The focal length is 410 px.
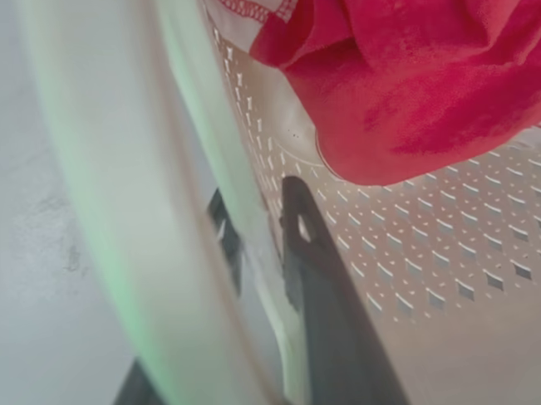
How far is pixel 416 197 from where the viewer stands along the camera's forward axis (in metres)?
0.213

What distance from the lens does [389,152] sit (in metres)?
0.164

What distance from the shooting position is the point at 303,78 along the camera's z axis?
15.0 cm

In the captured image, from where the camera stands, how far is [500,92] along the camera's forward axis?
0.149 m

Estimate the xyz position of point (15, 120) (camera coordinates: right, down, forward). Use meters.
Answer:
(-0.132, -0.042, 0.206)

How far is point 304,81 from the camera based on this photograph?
0.495 ft

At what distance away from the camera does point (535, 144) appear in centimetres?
21.4

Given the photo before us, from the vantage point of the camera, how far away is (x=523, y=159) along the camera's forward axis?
21.3cm

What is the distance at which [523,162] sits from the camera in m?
0.212

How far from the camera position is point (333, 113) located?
156 mm
